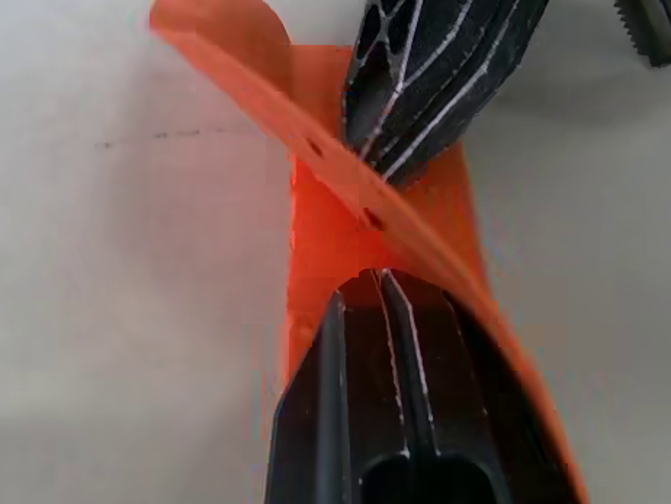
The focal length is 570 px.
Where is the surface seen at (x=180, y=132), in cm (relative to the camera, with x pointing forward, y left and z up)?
(13.2, 3.6, 2.8)

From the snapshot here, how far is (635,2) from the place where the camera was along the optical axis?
14.0cm

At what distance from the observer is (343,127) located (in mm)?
121

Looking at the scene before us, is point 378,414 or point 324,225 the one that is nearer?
point 378,414

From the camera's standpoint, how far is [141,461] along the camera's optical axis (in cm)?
9.3

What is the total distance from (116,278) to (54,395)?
25mm

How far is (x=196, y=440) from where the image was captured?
95 mm

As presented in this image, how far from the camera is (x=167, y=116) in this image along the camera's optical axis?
0.135 meters

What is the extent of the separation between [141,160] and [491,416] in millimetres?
98

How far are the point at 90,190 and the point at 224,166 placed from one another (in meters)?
0.030

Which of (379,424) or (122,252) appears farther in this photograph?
(122,252)

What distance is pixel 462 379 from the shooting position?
0.063m

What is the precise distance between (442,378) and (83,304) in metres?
0.075

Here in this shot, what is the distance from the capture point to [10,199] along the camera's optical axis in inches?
4.80

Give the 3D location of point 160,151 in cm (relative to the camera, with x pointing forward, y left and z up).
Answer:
(13.0, 4.0, 2.3)

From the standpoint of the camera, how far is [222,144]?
0.129 metres

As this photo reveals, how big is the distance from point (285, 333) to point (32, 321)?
1.87 inches

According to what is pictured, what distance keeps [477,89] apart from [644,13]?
67 millimetres

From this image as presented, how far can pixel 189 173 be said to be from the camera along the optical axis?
0.126 metres

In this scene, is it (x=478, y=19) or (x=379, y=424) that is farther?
(x=478, y=19)

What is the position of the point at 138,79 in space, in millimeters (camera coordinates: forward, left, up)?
(142, 49, 43)
